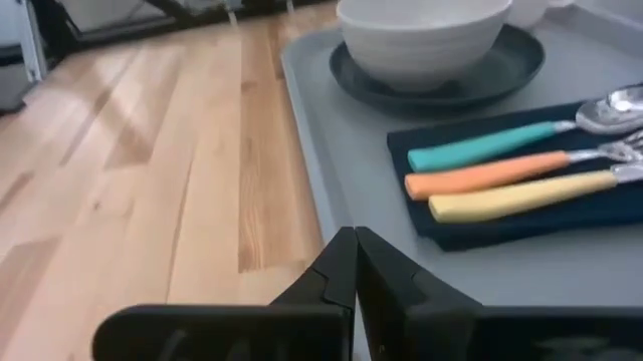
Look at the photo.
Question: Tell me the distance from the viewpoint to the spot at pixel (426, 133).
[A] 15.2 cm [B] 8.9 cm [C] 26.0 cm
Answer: C

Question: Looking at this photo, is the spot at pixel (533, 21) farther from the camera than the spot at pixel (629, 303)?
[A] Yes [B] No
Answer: A

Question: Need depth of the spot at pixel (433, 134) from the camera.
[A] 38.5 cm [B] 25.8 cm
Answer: B

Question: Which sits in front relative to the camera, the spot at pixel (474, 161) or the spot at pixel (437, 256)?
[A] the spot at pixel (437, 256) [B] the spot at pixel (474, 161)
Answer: A

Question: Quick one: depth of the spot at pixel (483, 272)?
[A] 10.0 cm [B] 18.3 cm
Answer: B

